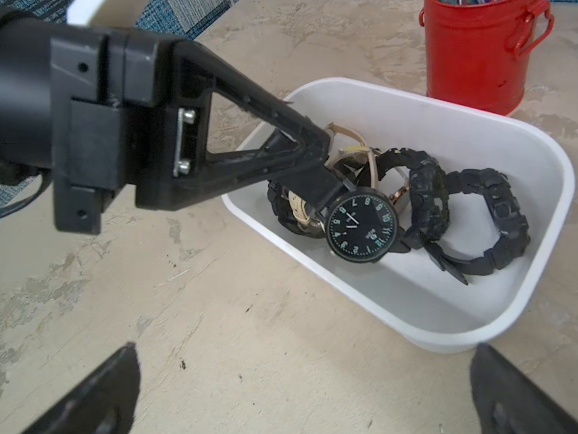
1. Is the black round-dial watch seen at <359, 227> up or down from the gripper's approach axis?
Down.
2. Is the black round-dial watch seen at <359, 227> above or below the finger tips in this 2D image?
Above.
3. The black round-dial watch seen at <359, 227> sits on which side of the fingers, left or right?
Right.
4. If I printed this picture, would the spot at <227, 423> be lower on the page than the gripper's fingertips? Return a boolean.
True.
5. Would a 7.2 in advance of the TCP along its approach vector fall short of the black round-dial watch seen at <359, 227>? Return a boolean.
False
